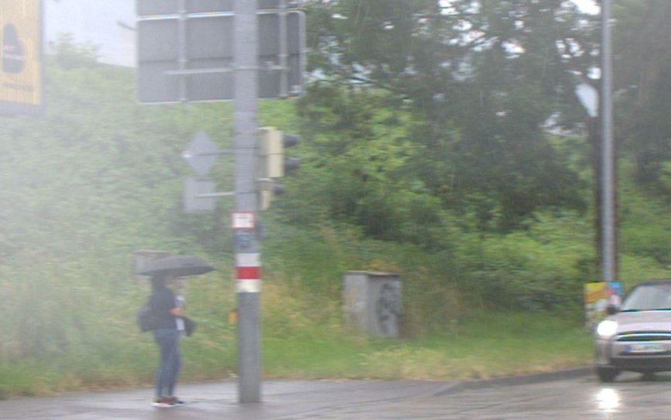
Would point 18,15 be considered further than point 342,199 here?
No

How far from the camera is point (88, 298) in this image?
33.6 metres

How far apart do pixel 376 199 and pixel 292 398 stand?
23710 millimetres

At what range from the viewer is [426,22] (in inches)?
1803

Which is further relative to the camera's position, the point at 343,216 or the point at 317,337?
the point at 343,216

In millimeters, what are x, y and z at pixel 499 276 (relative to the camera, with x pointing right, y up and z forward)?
(3145, -1262, 50850)

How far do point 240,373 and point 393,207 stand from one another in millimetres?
19645

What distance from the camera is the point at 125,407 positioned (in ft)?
95.6

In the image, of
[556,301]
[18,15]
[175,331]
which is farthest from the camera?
[556,301]

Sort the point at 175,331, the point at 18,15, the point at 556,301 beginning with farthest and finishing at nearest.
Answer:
the point at 556,301 > the point at 18,15 > the point at 175,331

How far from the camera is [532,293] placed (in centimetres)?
5127

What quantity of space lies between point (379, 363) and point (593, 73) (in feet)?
48.1

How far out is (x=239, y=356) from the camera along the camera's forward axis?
35202mm

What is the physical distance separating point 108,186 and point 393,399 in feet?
47.3

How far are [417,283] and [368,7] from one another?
493 centimetres

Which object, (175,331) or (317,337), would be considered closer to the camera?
(175,331)

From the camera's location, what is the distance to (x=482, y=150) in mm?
49033

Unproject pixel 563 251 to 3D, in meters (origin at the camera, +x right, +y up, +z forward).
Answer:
(5.01, -0.91, 58.64)

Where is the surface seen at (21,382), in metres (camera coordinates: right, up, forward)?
(-3.63, -1.98, 30.47)

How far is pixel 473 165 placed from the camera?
49133 mm

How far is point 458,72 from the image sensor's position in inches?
1894

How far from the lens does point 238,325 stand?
36.4 metres

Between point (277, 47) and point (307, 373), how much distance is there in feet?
20.6
